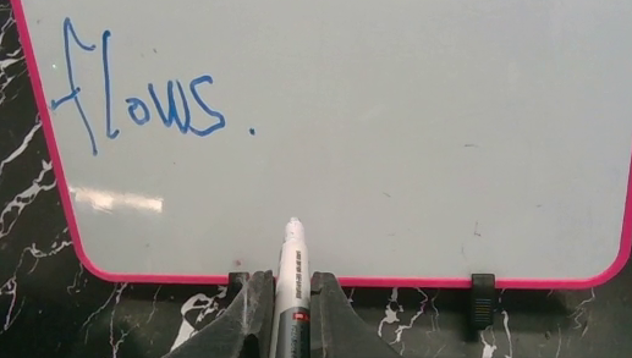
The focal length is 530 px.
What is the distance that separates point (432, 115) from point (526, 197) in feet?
0.230

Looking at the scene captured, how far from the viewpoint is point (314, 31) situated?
0.949ft

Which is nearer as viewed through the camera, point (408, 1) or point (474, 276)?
point (408, 1)

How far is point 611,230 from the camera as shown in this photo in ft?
0.950

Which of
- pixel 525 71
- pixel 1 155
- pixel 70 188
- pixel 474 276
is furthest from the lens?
pixel 1 155

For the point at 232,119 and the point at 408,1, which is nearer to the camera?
the point at 408,1

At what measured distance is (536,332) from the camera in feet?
1.066

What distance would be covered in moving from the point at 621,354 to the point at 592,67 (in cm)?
17.5

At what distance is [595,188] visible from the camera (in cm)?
28.5

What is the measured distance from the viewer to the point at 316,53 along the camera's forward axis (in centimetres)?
29.2

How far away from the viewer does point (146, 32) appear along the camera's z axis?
308 mm

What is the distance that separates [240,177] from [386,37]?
4.63 inches

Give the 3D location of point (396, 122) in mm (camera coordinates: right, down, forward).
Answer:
(45, -30, 295)

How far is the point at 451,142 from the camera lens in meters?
0.292

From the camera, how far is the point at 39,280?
0.391 m

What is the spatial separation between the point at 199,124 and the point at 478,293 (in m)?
0.193

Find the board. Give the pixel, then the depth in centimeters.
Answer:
(413,143), 29.6 centimeters

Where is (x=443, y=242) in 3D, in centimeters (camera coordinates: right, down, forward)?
(7.5, 3.8, 31.0)
